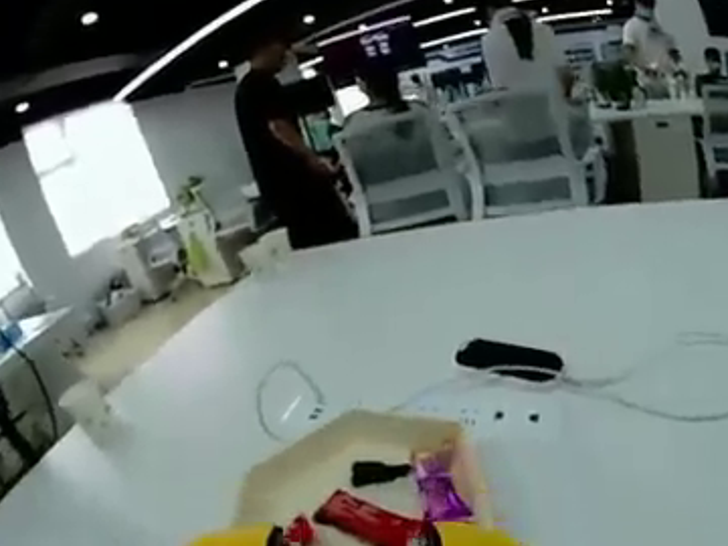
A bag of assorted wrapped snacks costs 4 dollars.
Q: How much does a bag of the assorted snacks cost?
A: 4 dollars
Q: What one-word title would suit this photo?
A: Office
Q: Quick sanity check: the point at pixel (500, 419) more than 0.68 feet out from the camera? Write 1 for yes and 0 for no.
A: 1
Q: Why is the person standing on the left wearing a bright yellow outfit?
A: Their outfit is black, not yellow.
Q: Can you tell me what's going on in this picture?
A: A tray holding a few small wrapped items sits on a white table in a busy open office, with people and mesh-backed chairs in the background.
